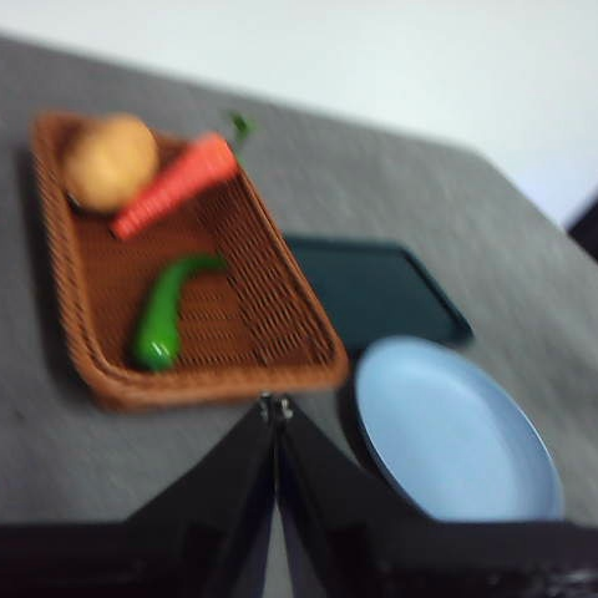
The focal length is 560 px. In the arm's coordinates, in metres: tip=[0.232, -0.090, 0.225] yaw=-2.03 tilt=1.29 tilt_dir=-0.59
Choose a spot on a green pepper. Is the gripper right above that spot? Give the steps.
Green pepper: at (163, 312)
Going straight down, the gripper lands: below the picture
Offset right in the picture ≈ -0.011 m
Offset up in the picture ≈ 0.219 m
Picture right, in the arm's axes = (cos(yaw), sin(yaw)) = (cos(-2.03), sin(-2.03)) = (-0.443, -0.896)
Picture up, in the arm's axes = (-sin(yaw), cos(yaw)) = (0.896, -0.443)
Move = offset right × picture right + offset up × picture up = -0.011 × (-0.443, -0.896) + 0.219 × (0.896, -0.443) = (0.201, -0.087) m
New position = tip + move = (0.232, -0.090) + (0.201, -0.087) = (0.433, -0.177) m
Distance to move = √(0.201² + (-0.087)²) = 0.219 m
Lined up (within 0.02 m)? 0.219 ≥ 0.02, so no
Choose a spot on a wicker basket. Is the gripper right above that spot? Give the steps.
Wicker basket: at (104, 374)
Going straight down, the gripper lands: below the picture
Offset right in the picture ≈ -0.037 m
Offset up in the picture ≈ 0.133 m
Picture right, in the arm's axes = (cos(yaw), sin(yaw)) = (cos(-2.03), sin(-2.03)) = (-0.443, -0.896)
Picture up, in the arm's axes = (-sin(yaw), cos(yaw)) = (0.896, -0.443)
Move = offset right × picture right + offset up × picture up = -0.037 × (-0.443, -0.896) + 0.133 × (0.896, -0.443) = (0.136, -0.026) m
New position = tip + move = (0.232, -0.090) + (0.136, -0.026) = (0.368, -0.116) m
Distance to move = √(0.136² + (-0.026)²) = 0.138 m
Lined up (within 0.02 m)? 0.138 ≥ 0.02, so no
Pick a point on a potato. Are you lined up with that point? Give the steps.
Potato: at (109, 158)
Going straight down, the gripper lands: below the picture
Offset right in the picture ≈ -0.085 m
Offset up in the picture ≈ 0.327 m
Picture right, in the arm's axes = (cos(yaw), sin(yaw)) = (cos(-2.03), sin(-2.03)) = (-0.443, -0.896)
Picture up, in the arm's axes = (-sin(yaw), cos(yaw)) = (0.896, -0.443)
Move = offset right × picture right + offset up × picture up = -0.085 × (-0.443, -0.896) + 0.327 × (0.896, -0.443) = (0.331, -0.069) m
New position = tip + move = (0.232, -0.090) + (0.331, -0.069) = (0.563, -0.159) m
Distance to move = √(0.331² + (-0.069)²) = 0.338 m
Lined up (within 0.02 m)? 0.338 ≥ 0.02, so no
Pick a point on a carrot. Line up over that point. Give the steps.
Carrot: at (173, 186)
Going straight down, the gripper lands: below the picture
Offset right in the picture ≈ -0.031 m
Offset up in the picture ≈ 0.366 m
Picture right, in the arm's axes = (cos(yaw), sin(yaw)) = (cos(-2.03), sin(-2.03)) = (-0.443, -0.896)
Picture up, in the arm's axes = (-sin(yaw), cos(yaw)) = (0.896, -0.443)
Move = offset right × picture right + offset up × picture up = -0.031 × (-0.443, -0.896) + 0.366 × (0.896, -0.443) = (0.342, -0.134) m
New position = tip + move = (0.232, -0.090) + (0.342, -0.134) = (0.574, -0.224) m
Distance to move = √(0.342² + (-0.134)²) = 0.367 m
Lined up before moving (within 0.02 m)? 0.367 ≥ 0.02, so no
